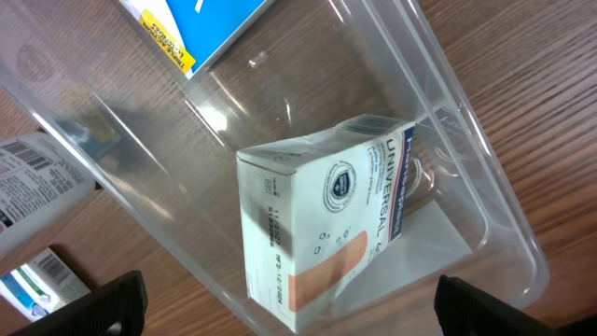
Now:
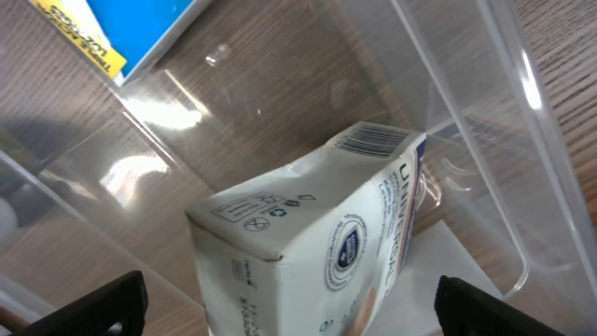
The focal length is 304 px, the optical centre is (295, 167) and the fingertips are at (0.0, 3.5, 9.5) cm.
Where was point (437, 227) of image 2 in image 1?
[430, 205]
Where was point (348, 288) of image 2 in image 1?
[341, 216]
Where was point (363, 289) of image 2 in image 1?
[355, 225]
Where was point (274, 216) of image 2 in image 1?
[293, 156]
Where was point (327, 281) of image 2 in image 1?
[325, 201]
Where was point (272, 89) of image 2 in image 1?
[297, 87]
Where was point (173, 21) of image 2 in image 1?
[229, 35]
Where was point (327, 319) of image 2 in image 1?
[325, 232]
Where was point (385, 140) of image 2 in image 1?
[380, 125]
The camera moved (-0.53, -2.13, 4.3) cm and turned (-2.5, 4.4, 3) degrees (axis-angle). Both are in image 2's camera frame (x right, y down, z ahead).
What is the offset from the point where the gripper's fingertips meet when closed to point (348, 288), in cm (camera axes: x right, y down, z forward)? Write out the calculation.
In image 1: (341, 216)
Lens distortion: small
With the camera's turn undone = (341, 216) rotated by (2.5, -4.4, -3) degrees = (319, 200)
Parallax in y = 200 - 288 = -88 px
Pixels from centre = 200 - 167 = 33 px
Depth = (focal length * move down - pixels from centre * move ahead) / parallax = (304 * (-2.13) - 33 * 4.3) / (-88) = (-647.52 - 141.9) / (-88) = -789.42 / (-88) = 9.0 cm
Right of the camera = (x - centre x) * depth / focal length = (348 - 295) * 9.0 / 304 = 1.6 cm
Down from the camera = (y - centre y) * depth / focal length = (288 - 167) * 9.0 / 304 = 3.6 cm
From the fingertips = (right, down, depth) - fingertips = (1.6, 3.6, 9.0) - (0.0, 3.5, 9.5) = (1.6, 0.1, -0.5) cm
Would the fingertips close on that exact spot? yes
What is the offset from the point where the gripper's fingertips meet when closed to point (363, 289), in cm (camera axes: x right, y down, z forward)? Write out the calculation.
In image 1: (355, 225)
Lens distortion: small
With the camera's turn undone = (355, 225) rotated by (2.5, -4.4, -3) degrees = (333, 208)
Parallax in y = 208 - 289 = -81 px
Pixels from centre = 208 - 167 = 41 px
Depth = (focal length * move down - pixels from centre * move ahead) / parallax = (304 * (-2.13) - 41 * 4.3) / (-81) = (-647.52 - 176.3) / (-81) = -823.82 / (-81) = 10.2 cm
Right of the camera = (x - centre x) * depth / focal length = (363 - 295) * 10.2 / 304 = 2.3 cm
Down from the camera = (y - centre y) * depth / focal length = (289 - 167) * 10.2 / 304 = 4.1 cm
From the fingertips = (right, down, depth) - fingertips = (2.3, 4.1, 10.2) - (0.0, 3.5, 9.5) = (2.3, 0.6, 0.7) cm
Would the fingertips close on that exact spot? maybe
